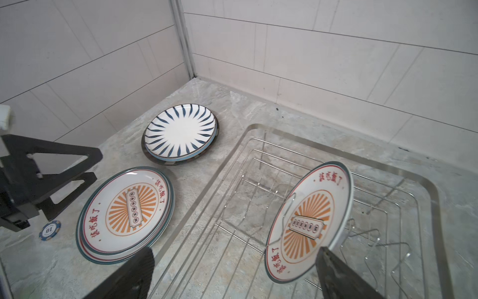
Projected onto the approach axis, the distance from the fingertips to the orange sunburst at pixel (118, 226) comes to 19.5 centimeters.
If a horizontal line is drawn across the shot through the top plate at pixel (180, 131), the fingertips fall below it.
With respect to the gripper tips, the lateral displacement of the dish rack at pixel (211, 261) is 3.9 centimeters left.
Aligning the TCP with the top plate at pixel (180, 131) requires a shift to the left.
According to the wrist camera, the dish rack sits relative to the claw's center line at 21.2 centimeters down.
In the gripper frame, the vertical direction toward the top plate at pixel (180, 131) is down.
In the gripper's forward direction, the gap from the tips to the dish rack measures 13.8 centimeters.
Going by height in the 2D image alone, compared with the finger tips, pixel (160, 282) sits lower.
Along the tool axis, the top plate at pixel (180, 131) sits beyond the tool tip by 40.5 centimeters.
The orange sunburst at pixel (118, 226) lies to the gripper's left.
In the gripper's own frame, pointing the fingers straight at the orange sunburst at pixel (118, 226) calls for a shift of 24.3 centimeters left and 19.3 centimeters down.
